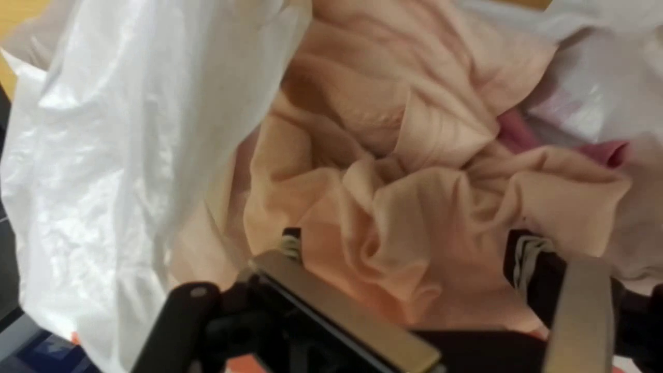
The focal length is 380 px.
### What depth does the camera see the point at (23, 336) at (centimeters)? Leave out the unit.
290

### For the log: distance between the point at (37, 337) and the point at (23, 336) (centimeters)? Leave out the unit.
9

### How far back from the lens is the point at (37, 337) (centimeters)? Leave out the unit.
292

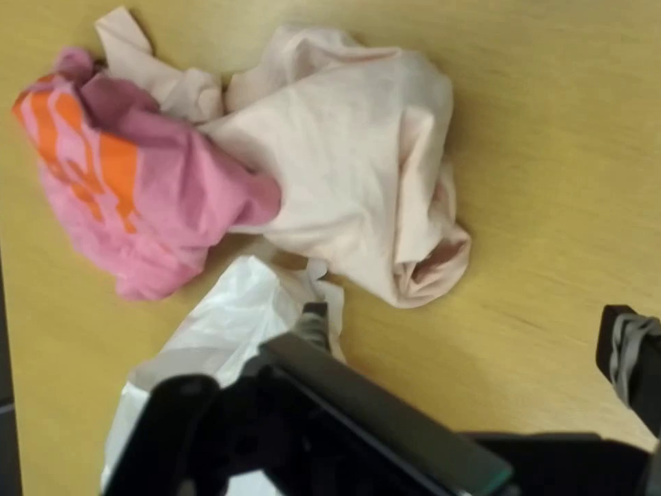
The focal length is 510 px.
### What depth does the camera see the pale shirt @ (332, 151) at (centimeters)? Leave out the unit.
28

### For the log: distance between the point at (429, 128) and the pale shirt @ (332, 151) (centimeters)? Leave out the unit.
5

### How far back from the lens is the point at (429, 128) (centimeters)? Leave out the unit.
26

